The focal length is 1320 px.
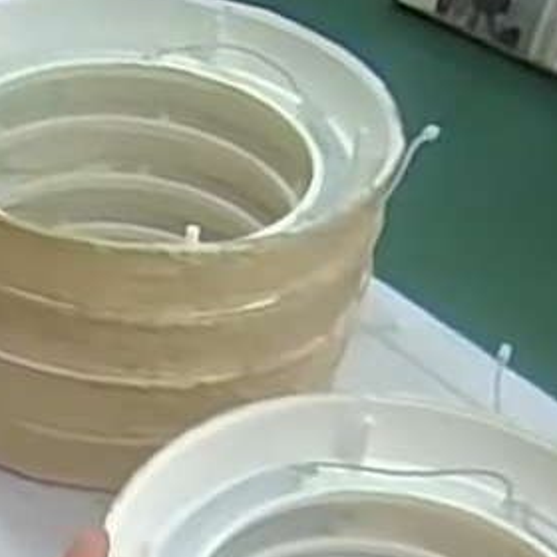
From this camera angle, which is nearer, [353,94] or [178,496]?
[178,496]

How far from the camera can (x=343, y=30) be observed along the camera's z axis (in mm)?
968

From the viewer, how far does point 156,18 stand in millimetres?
614

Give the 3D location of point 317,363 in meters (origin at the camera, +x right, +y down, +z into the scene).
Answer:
(0.016, 0.035, 0.541)

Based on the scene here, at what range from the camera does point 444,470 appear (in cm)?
51.0

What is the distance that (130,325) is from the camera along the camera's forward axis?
482 millimetres

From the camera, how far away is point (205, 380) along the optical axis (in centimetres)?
50.8

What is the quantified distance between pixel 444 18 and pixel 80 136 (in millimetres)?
360

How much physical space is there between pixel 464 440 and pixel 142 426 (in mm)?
125

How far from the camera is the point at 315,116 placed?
1.936ft

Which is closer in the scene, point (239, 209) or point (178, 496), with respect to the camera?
point (178, 496)

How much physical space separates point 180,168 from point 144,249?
7.01 inches

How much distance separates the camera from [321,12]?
0.975 meters

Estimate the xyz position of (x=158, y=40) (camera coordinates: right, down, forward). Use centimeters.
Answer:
(-5.6, -10.9, 61.8)

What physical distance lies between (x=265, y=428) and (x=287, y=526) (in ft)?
0.165

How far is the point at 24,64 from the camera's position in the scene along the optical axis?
0.596 metres

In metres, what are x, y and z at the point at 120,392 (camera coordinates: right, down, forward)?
(-0.060, 0.044, 0.500)

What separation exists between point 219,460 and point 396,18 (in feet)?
1.747

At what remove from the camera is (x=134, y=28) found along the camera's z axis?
0.613 m

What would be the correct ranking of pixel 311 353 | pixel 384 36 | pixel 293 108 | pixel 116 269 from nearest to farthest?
pixel 116 269 < pixel 311 353 < pixel 293 108 < pixel 384 36

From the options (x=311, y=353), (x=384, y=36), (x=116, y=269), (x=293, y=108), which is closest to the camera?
(x=116, y=269)

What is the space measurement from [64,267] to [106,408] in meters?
0.065

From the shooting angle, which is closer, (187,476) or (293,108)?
(187,476)
